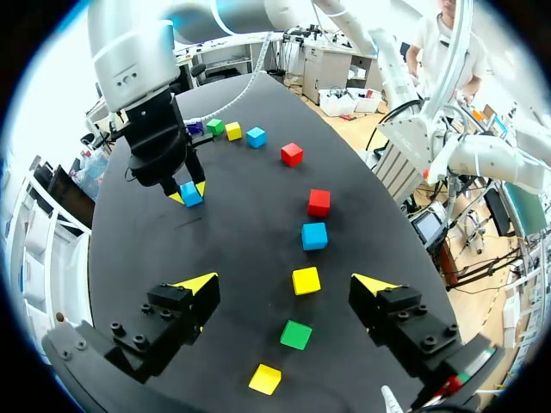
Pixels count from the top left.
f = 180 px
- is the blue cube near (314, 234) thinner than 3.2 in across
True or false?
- True
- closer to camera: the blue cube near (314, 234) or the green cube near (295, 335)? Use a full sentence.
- Between the green cube near (295, 335) and the blue cube near (314, 234), the nearer to the camera turns out to be the green cube.
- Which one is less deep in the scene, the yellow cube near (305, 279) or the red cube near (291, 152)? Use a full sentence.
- Depth-wise, of the yellow cube near (305, 279) and the red cube near (291, 152), the nearer is the yellow cube.
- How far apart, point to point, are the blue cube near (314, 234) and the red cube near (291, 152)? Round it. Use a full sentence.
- The distance separating the blue cube near (314, 234) and the red cube near (291, 152) is roughly 6 in.
